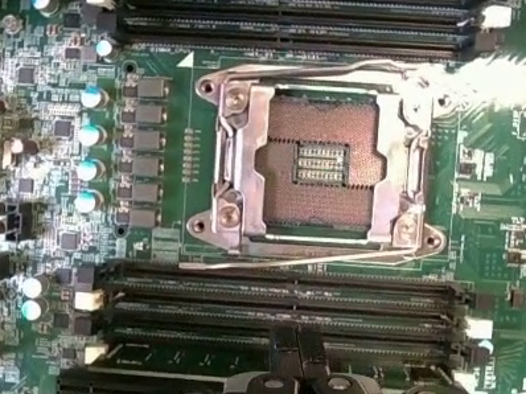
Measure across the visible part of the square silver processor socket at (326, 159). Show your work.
True size ≈ 8.2 cm
Endpoints: (214, 155), (425, 163)
Size in the image = √((425 - 214)² + (163 - 155)²) = 211 px
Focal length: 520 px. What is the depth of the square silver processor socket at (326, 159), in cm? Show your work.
Distance from the camera = focal length × true size / size in the image = 520 × 8.2 / 211 = 20.2 cm
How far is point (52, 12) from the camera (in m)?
0.209
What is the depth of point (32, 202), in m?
0.214
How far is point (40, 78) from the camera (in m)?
0.212
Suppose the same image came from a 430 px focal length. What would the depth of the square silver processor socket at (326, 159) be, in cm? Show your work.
Distance from the camera = focal length × true size / size in the image = 430 × 8.2 / 211 = 16.7 cm
